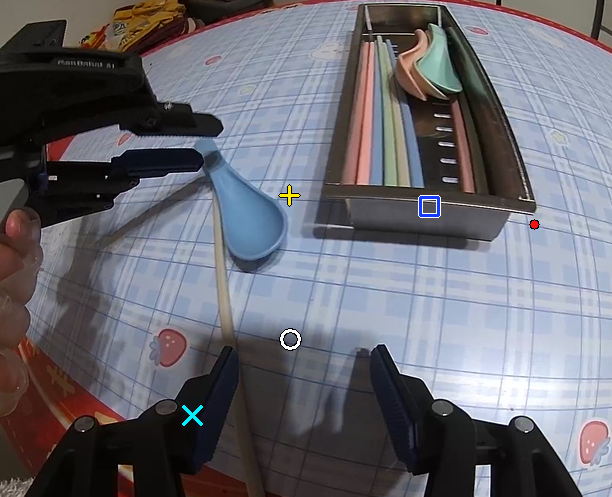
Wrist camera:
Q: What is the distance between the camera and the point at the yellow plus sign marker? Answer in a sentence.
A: Measured from the camera, the point at the yellow plus sign marker is 184 mm away.
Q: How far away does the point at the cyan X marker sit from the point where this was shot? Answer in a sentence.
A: The camera sees the point at the cyan X marker at a depth of 70 mm.
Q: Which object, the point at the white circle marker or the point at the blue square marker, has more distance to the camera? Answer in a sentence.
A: In terms of distance to the camera, between the point at the white circle marker and the point at the blue square marker the larger belongs to the point at the white circle marker.
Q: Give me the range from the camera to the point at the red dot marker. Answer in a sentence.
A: The distance from the camera to the point at the red dot marker comes out to 134 mm.
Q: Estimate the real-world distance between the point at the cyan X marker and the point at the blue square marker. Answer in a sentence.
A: As the crow flies, the point at the cyan X marker to the point at the blue square marker is 122 mm.
